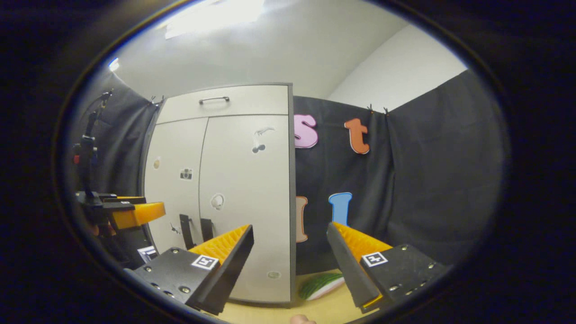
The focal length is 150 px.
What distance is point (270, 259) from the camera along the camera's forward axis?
0.986 ft

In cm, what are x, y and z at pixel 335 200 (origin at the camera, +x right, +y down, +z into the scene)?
(24.2, 20.7, 68.6)

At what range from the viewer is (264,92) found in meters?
0.434

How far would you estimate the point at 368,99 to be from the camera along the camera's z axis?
45.84 inches

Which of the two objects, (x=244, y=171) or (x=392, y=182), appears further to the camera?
(x=392, y=182)

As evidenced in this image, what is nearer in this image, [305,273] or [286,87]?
[286,87]

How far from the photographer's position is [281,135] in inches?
15.11

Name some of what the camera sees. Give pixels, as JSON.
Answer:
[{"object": "wooden tabletop", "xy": [270, 310]}, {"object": "watermelon-slice toy", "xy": [319, 285]}]

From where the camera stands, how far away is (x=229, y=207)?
1.050 feet

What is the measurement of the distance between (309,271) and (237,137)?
849 millimetres

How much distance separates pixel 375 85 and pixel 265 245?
165.7cm

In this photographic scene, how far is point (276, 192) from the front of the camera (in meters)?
0.344

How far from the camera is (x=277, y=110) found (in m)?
0.412

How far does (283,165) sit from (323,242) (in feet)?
1.891

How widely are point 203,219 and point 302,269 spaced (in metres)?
0.671

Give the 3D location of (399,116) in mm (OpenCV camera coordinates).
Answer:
(741, -371, 695)

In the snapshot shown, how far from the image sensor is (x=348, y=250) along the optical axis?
86 millimetres

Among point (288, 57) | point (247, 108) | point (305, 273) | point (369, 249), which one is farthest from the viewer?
point (288, 57)
